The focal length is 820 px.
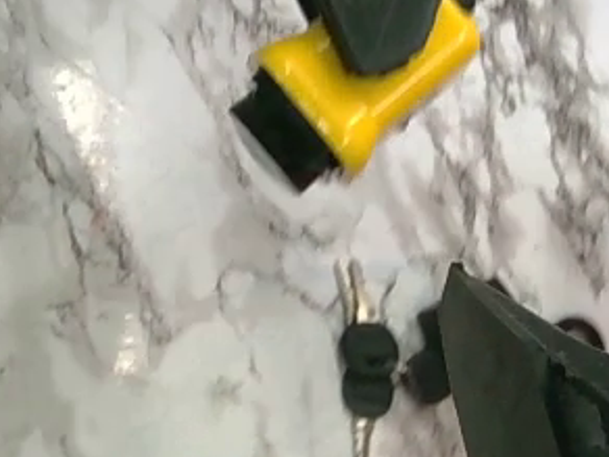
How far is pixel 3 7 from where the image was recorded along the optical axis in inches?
16.42

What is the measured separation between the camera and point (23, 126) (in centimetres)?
40.4

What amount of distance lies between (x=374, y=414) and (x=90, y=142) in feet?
0.655

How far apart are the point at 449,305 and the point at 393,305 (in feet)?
0.996

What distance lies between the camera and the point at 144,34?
17.39 inches

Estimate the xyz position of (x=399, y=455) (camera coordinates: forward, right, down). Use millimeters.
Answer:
(427, 48, 115)

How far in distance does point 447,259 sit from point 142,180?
0.578 ft

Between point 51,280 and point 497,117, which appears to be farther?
point 497,117

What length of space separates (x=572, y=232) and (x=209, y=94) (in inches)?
9.21

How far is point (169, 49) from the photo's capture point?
0.445m

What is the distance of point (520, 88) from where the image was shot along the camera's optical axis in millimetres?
523

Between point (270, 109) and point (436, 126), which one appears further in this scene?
point (436, 126)

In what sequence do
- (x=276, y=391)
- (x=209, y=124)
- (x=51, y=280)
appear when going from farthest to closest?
(x=209, y=124) > (x=276, y=391) > (x=51, y=280)

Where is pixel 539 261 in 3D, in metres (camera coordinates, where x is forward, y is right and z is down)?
(0.491, 0.137, 0.019)

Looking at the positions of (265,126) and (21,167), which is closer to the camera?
(265,126)

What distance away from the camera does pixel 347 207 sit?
456 mm

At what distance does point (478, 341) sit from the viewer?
128 millimetres

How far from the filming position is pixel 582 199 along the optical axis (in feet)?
1.692

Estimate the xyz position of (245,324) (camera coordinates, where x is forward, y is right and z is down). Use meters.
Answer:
(0.417, -0.031, 0.048)

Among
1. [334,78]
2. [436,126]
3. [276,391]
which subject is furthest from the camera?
[436,126]

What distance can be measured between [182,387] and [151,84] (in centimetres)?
16.0

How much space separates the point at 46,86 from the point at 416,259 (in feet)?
0.723

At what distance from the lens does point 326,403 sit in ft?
1.381
